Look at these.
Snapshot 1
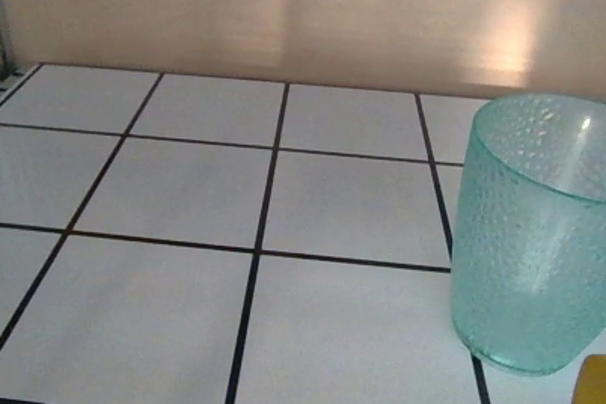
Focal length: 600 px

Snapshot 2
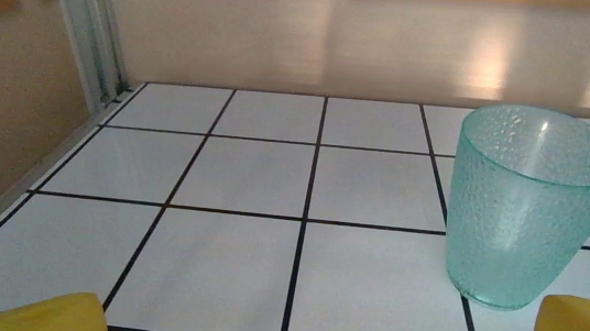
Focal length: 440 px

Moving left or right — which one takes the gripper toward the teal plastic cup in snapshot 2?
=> right
